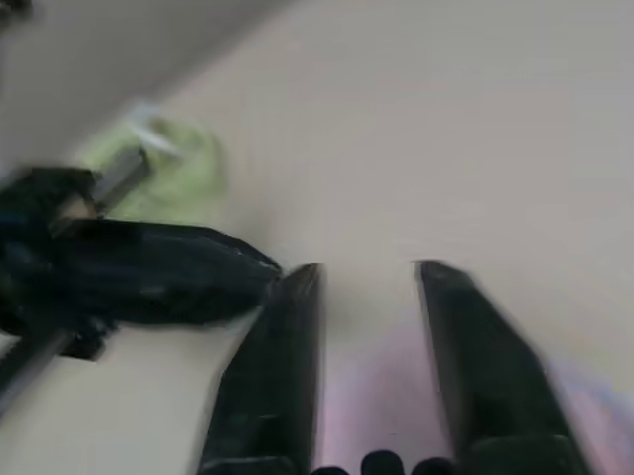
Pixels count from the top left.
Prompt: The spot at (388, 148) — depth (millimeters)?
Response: 398

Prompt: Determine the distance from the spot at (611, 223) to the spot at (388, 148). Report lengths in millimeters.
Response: 167

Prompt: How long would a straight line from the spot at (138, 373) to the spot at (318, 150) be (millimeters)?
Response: 219

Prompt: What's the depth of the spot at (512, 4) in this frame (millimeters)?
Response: 505

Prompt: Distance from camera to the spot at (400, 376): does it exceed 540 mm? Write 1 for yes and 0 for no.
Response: 0

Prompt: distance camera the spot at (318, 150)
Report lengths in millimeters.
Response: 428

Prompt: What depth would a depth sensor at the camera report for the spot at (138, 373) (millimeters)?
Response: 314

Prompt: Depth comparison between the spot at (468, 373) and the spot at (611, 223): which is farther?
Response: spot at (611, 223)

